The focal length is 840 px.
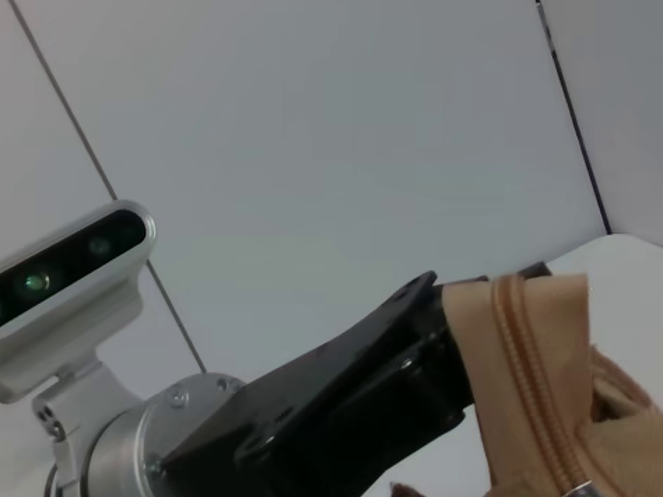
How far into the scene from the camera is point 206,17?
26.60 inches

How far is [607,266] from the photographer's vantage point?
0.79 m

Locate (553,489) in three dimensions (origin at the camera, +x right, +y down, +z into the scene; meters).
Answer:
(0.049, 0.053, 0.190)

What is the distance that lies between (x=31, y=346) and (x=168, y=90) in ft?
1.36

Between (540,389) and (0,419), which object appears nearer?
(540,389)

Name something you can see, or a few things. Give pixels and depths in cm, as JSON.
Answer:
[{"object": "zipper", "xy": [536, 398], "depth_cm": 18.9}]

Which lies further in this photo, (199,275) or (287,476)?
(199,275)

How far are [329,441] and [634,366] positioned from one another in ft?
1.59

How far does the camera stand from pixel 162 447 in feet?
0.93

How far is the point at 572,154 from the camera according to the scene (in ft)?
2.65

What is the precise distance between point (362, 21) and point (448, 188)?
17.3 cm

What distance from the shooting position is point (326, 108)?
725 mm

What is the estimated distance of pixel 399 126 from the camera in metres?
0.75

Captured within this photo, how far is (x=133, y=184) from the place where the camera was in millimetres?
699

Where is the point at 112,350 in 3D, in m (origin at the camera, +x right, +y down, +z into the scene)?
(-0.188, 0.088, 0.736)

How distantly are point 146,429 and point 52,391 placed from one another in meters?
0.06

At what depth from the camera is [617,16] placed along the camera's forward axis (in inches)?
26.49

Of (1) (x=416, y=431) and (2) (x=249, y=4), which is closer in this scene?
(1) (x=416, y=431)
